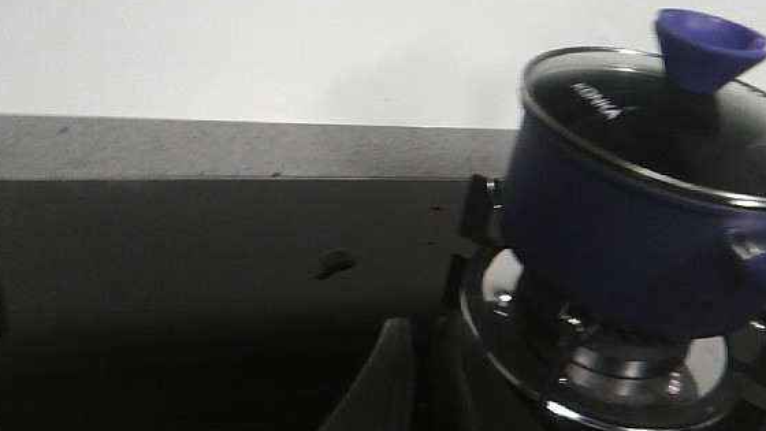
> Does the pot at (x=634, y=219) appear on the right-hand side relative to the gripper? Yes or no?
Yes.
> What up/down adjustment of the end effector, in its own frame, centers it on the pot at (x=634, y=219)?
5.1 cm down.
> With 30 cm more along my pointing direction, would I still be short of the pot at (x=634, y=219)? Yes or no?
No.
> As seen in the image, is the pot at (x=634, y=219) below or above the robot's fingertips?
Above.
